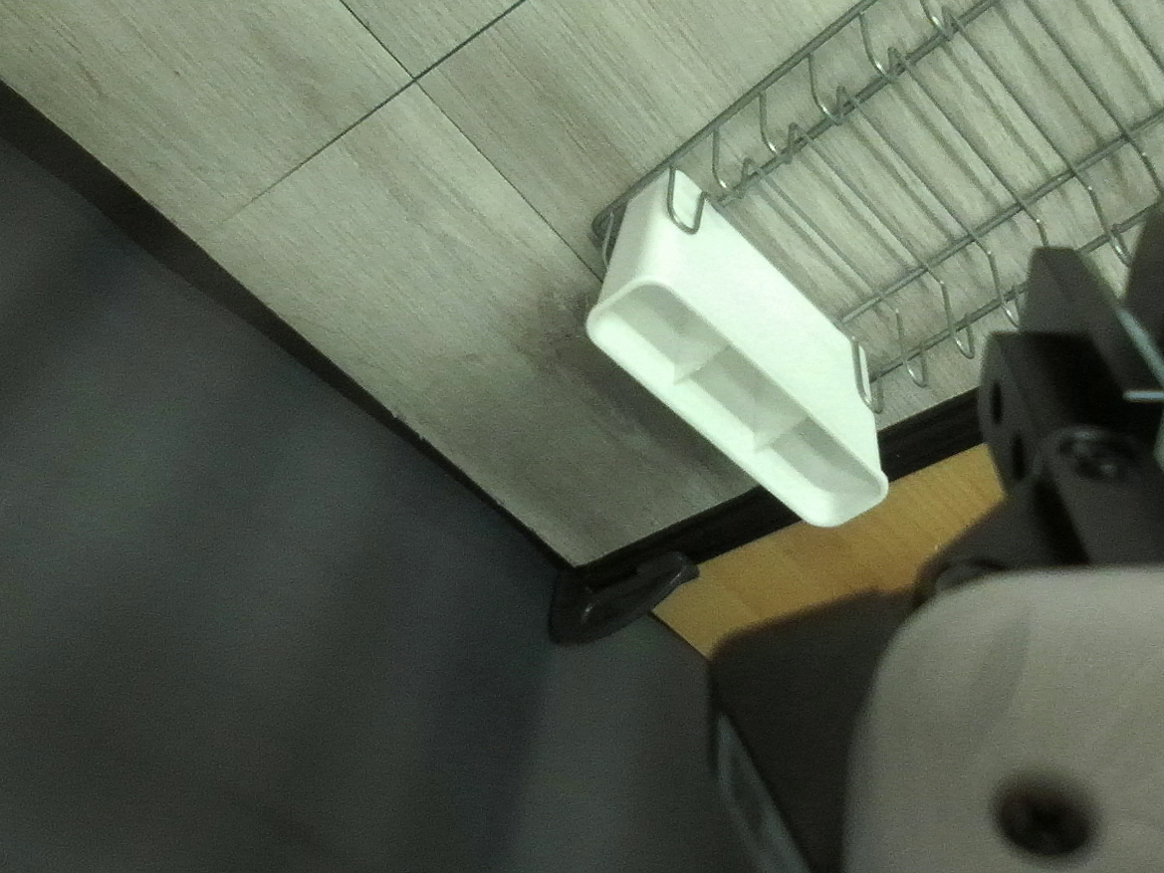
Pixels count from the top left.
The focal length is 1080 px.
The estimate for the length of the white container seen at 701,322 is 163 mm.
